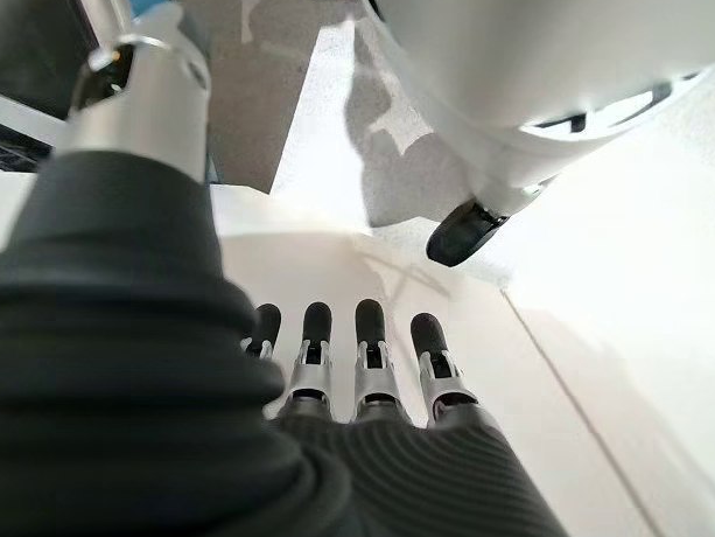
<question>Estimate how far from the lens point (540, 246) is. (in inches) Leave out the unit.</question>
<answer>22.7</answer>
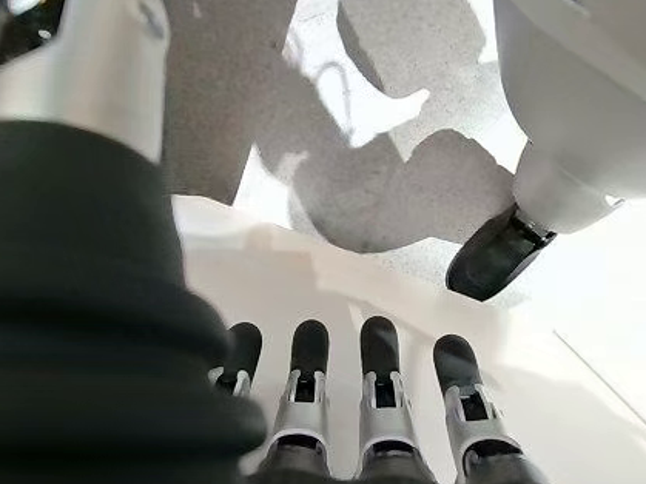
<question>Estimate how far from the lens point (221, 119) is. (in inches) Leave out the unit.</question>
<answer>23.3</answer>
